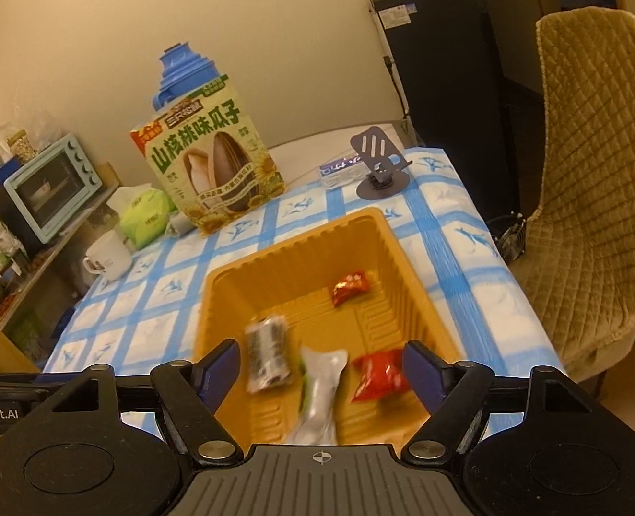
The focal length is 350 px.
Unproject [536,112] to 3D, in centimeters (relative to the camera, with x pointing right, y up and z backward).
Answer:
(163.5, 109.1, -217.3)

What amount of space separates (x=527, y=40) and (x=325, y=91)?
203.2cm

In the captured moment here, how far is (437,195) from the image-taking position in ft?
1.595

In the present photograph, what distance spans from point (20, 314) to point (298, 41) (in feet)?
4.990

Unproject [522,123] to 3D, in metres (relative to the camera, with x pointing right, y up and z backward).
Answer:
(1.471, 0.970, -2.164)

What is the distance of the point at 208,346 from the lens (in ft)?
1.092

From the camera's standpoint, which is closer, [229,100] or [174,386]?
[174,386]

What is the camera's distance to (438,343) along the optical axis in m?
0.234

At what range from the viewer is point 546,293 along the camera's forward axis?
65.7cm

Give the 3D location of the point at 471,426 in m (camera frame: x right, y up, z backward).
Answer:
(0.032, -0.035, -0.065)

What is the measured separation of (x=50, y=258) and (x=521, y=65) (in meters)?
3.272

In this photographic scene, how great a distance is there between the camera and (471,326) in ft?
1.009

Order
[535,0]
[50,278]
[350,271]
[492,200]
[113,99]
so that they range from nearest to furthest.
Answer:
1. [350,271]
2. [492,200]
3. [113,99]
4. [50,278]
5. [535,0]

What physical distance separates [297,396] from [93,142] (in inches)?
59.66

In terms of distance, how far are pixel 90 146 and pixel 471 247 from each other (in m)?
1.579

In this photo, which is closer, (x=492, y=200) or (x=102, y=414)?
(x=102, y=414)

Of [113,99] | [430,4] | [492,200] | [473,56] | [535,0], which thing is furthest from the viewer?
[535,0]

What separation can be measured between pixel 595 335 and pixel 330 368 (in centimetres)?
57.5

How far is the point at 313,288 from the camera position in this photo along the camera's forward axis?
0.426 m

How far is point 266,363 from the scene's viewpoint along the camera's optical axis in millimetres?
338

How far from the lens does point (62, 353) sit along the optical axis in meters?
0.561

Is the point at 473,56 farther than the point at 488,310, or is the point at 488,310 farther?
the point at 473,56

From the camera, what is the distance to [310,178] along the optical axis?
0.695 metres
